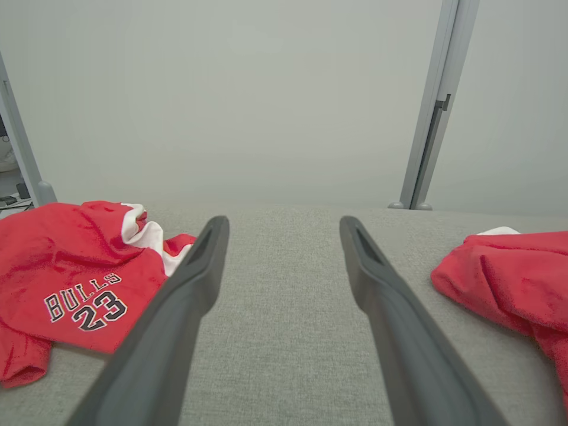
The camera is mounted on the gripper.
how far is pixel (x=59, y=90) from pixel (x=35, y=75) in real life 6.3 centimetres.
Compute the depth of pixel (x=361, y=125) in camera coordinates. 64.4 centimetres.
From this vantage point, how far off is pixel (x=160, y=333)? 6.2 centimetres.
From the camera's point of view, is pixel (x=217, y=86) more than 27 centimetres away? Write 1 for yes and 0 for no. 1
